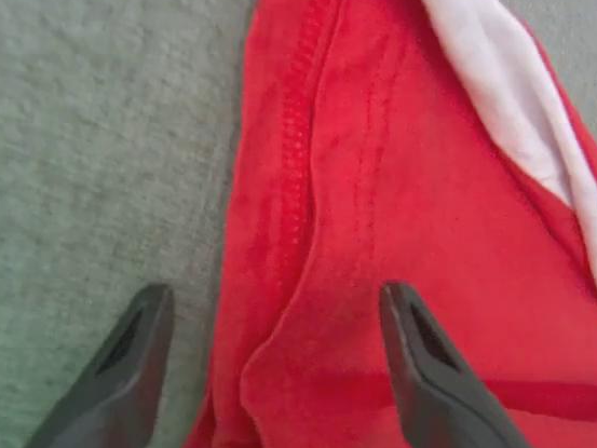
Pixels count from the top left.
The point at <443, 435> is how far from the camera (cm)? 7.5
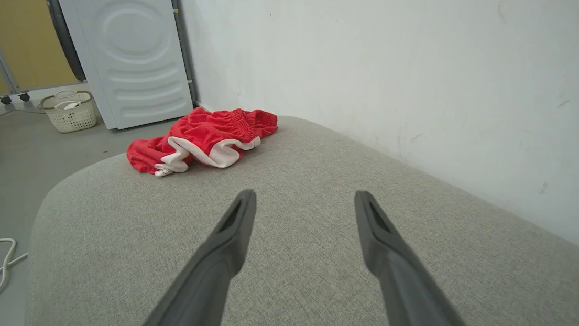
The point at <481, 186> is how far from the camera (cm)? 43.9
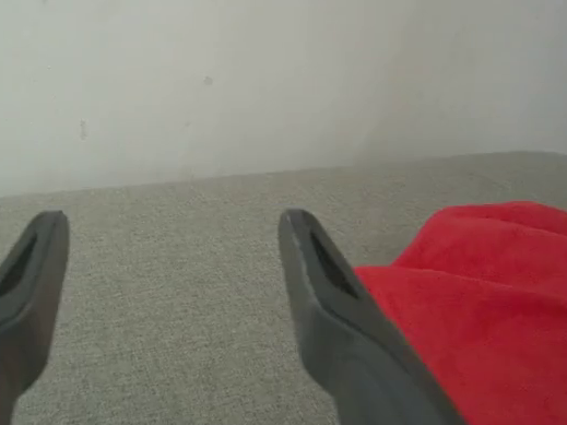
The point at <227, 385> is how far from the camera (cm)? 26.3
